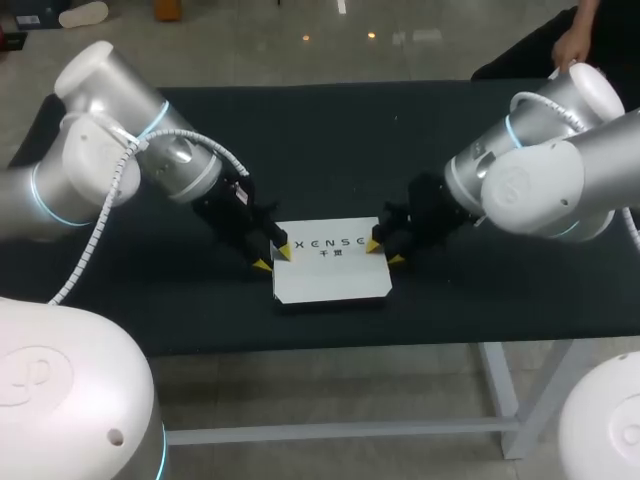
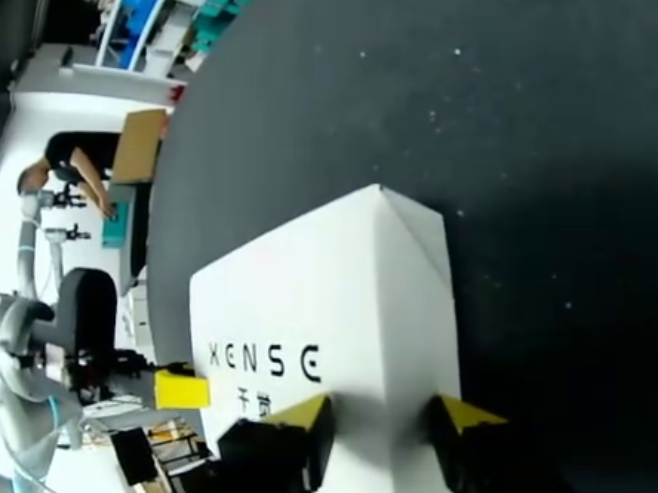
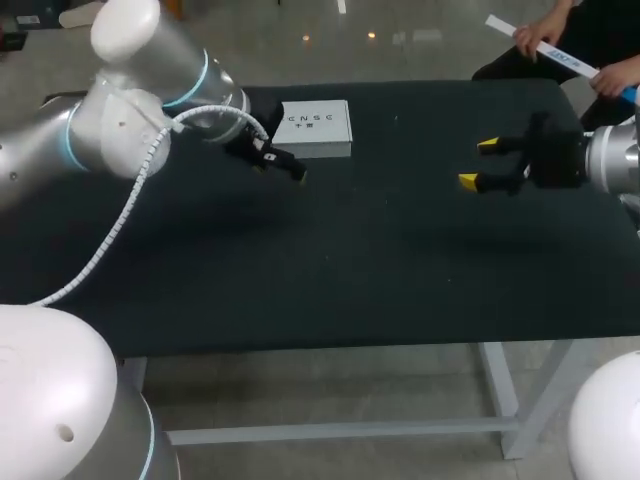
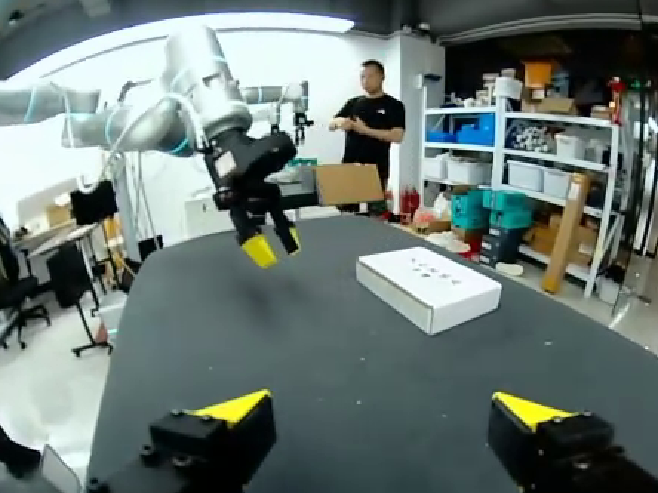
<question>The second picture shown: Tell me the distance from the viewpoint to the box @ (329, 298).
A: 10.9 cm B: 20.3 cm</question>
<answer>A</answer>
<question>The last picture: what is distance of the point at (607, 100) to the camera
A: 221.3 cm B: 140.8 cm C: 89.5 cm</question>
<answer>B</answer>
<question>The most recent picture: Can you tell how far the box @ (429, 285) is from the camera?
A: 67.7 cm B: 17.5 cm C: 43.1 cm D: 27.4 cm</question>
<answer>C</answer>
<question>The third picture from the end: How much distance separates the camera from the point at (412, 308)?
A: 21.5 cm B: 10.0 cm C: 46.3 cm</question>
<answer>B</answer>
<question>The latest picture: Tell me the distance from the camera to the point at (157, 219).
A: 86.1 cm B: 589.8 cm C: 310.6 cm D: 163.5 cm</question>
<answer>C</answer>
